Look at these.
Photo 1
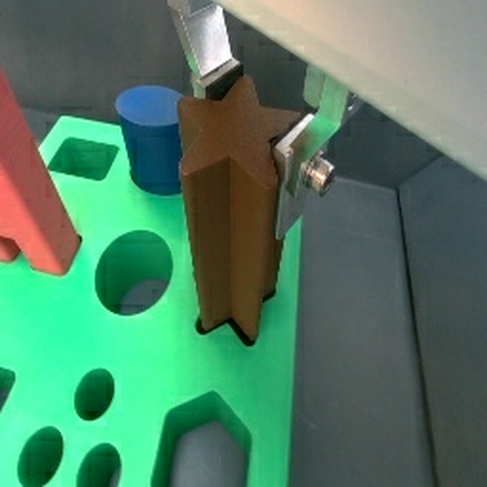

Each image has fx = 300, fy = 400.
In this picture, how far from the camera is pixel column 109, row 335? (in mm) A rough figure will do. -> 182
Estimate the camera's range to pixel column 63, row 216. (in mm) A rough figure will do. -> 189
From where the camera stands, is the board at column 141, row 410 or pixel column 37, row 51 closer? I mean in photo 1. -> board at column 141, row 410
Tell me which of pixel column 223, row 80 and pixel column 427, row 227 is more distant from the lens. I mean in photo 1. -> pixel column 427, row 227
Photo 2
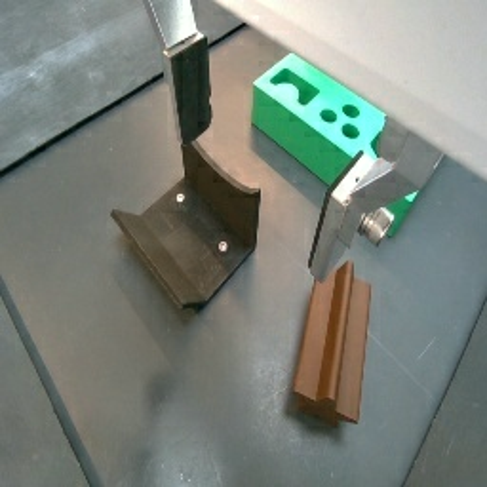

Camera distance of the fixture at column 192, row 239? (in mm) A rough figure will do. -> 340
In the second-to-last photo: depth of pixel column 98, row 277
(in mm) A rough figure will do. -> 205
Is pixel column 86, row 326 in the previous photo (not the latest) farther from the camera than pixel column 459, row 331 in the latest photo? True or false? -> false
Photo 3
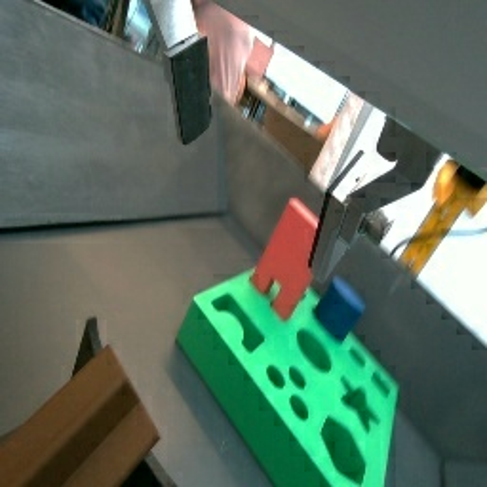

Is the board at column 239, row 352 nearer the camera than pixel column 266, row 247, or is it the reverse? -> board at column 239, row 352
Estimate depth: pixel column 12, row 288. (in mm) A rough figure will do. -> 276
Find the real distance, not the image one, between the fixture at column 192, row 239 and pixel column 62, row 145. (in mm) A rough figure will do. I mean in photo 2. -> 232
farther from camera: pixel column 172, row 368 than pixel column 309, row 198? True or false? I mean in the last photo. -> false
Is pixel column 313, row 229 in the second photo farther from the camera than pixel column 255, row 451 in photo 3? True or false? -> true
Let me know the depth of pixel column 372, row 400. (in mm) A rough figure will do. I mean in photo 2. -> 272
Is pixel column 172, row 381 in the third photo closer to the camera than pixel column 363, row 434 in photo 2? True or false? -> false
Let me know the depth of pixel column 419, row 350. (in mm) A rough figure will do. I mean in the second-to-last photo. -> 293
